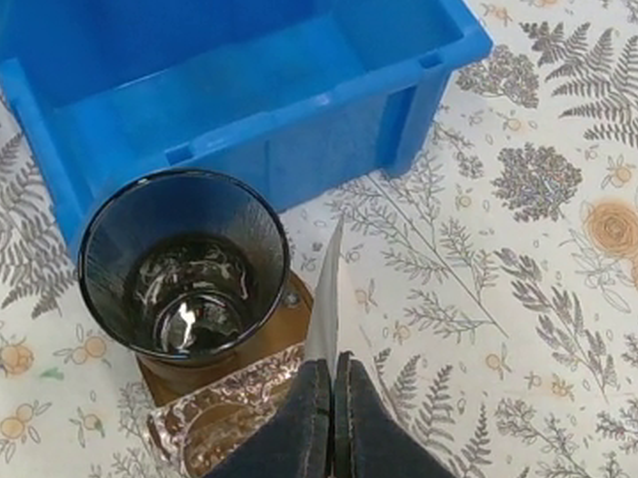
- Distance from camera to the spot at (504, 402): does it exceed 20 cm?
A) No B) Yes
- B) Yes
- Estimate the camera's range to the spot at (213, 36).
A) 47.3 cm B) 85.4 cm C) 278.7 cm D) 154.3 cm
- A) 47.3 cm
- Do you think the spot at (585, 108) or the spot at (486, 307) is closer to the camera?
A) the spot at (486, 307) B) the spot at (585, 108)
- A) the spot at (486, 307)
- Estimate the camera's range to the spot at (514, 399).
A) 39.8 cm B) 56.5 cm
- A) 39.8 cm
